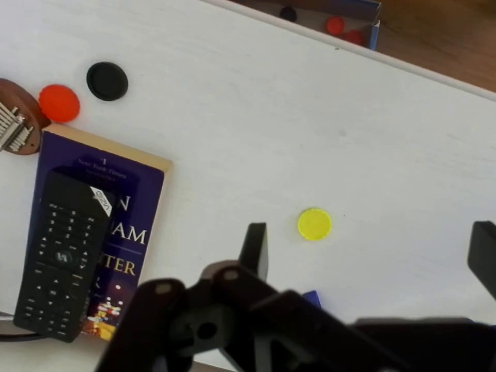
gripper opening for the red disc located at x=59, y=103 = 3 cm
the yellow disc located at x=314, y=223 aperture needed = 3 cm
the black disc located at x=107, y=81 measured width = 3 cm
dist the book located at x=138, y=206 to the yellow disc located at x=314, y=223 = 16 cm
